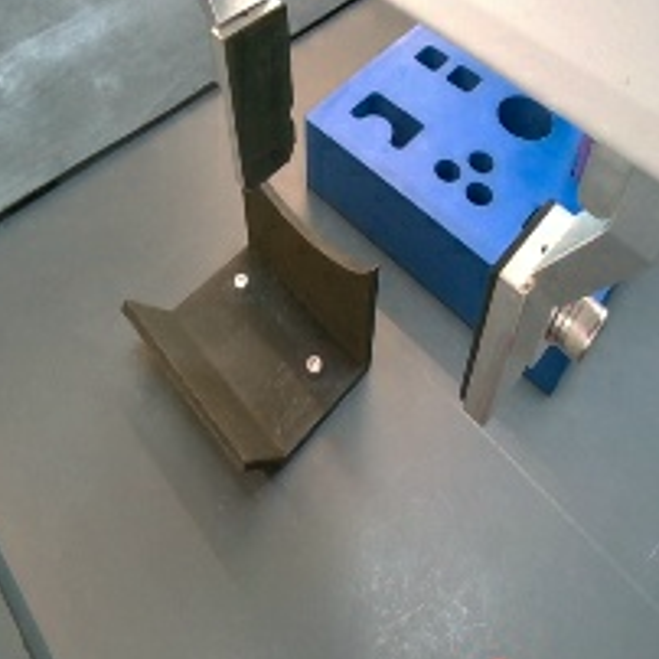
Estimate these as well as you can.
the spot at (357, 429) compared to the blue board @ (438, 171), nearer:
spot at (357, 429)
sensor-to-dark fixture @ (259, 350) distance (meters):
0.341
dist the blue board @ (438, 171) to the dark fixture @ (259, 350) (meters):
0.162
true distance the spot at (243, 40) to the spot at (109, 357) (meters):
0.254
